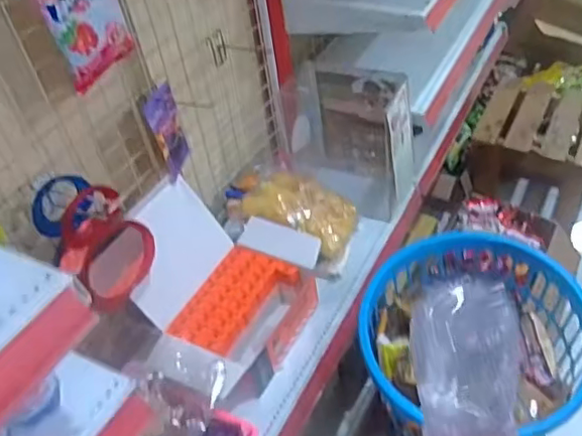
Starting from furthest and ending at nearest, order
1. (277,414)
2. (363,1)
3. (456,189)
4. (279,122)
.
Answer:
(456,189), (279,122), (363,1), (277,414)

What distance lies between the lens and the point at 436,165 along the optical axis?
1609 millimetres

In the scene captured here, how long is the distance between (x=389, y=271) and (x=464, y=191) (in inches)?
25.13

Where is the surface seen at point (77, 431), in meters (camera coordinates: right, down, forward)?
(-0.213, 0.215, 0.626)

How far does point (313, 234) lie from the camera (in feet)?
4.137

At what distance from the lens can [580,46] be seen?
2128 mm

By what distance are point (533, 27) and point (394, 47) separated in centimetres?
103.5

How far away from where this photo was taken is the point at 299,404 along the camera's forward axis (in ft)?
3.813

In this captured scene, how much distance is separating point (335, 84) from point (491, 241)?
20.00 inches

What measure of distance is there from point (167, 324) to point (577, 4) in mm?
1891

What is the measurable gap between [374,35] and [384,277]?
23.51 inches

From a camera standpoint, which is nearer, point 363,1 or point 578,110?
point 363,1

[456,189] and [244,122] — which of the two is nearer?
[244,122]

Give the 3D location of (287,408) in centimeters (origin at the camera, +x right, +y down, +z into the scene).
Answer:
(-0.4, 36.0, 113.8)

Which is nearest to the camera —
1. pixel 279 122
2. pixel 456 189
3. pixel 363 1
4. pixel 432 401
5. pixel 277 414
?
pixel 432 401

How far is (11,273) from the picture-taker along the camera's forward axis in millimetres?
535

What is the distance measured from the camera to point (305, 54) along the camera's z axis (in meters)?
1.421

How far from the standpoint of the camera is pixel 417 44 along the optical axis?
1425 mm

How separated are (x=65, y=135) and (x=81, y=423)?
0.555 m

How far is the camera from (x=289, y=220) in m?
1.259

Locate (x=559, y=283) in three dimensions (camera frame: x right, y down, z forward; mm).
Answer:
(515, 126, 1107)

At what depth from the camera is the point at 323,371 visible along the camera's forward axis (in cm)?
121.8

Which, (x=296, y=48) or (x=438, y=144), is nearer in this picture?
(x=296, y=48)
